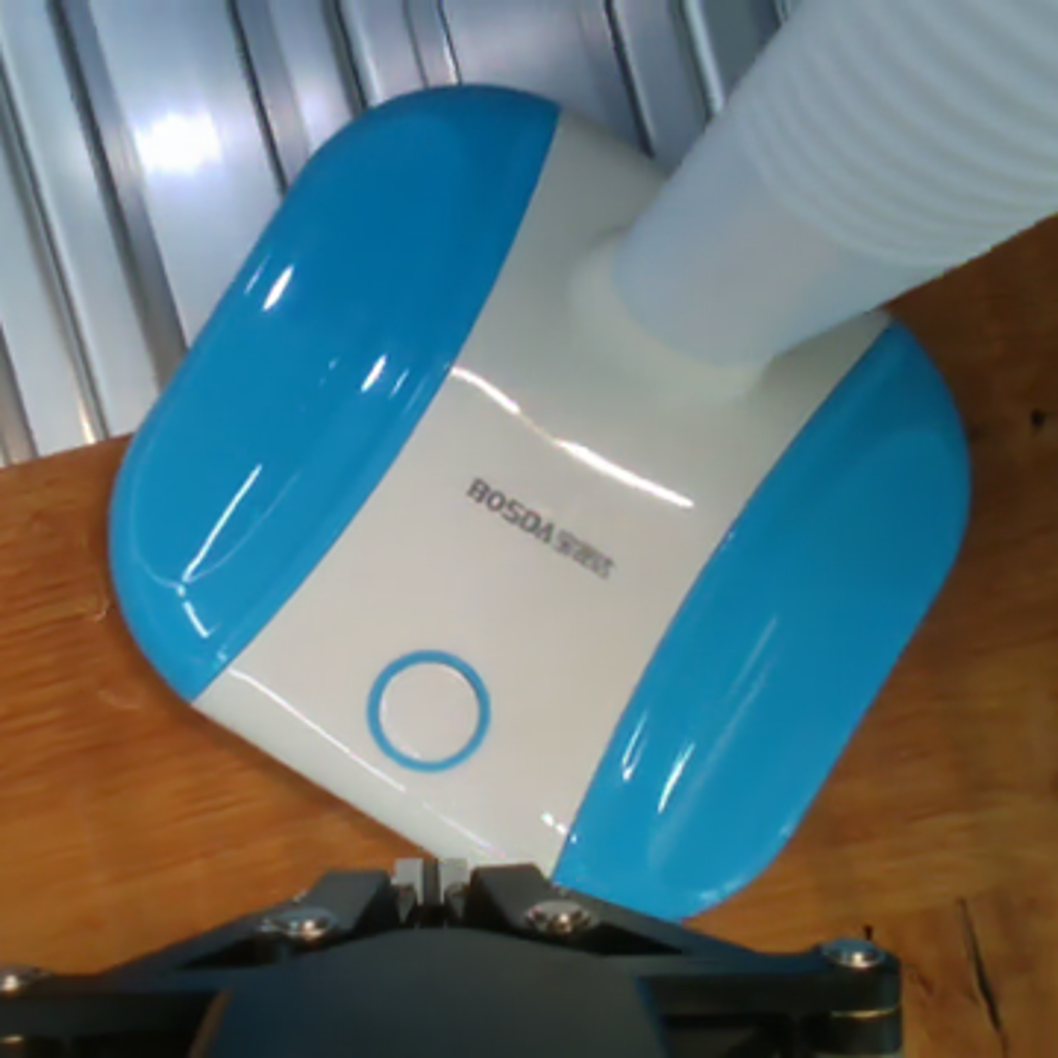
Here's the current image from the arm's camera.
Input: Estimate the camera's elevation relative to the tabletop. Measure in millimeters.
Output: 298 mm.
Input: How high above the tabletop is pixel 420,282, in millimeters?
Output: 32 mm.
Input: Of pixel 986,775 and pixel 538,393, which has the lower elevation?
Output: Pixel 986,775.
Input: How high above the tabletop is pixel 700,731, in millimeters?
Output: 29 mm.
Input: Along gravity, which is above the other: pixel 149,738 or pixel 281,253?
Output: Pixel 281,253.
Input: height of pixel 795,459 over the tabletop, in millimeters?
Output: 32 mm.
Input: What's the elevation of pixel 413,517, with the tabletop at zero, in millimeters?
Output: 33 mm.
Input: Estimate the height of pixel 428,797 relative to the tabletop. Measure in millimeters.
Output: 26 mm.
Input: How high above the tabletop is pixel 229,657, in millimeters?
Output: 25 mm.
